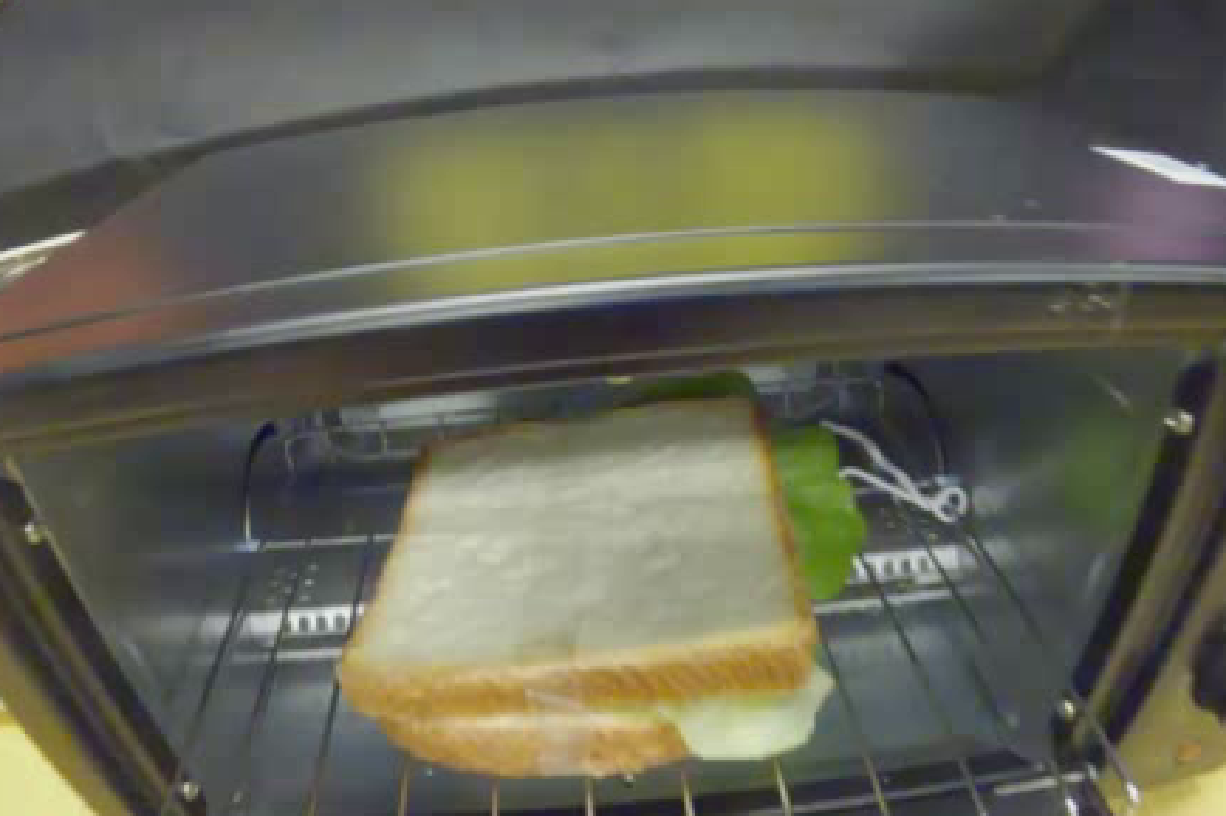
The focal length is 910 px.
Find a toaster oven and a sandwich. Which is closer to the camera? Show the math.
Toaster oven: at (283, 328), depth ≈ 12.8 cm
Sandwich: at (583, 639), depth ≈ 18.9 cm
Depths: 12.8 < 18.9
Answer: toaster oven
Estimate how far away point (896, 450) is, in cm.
32.6
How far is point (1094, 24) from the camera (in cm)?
45.2
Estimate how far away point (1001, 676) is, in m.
0.25
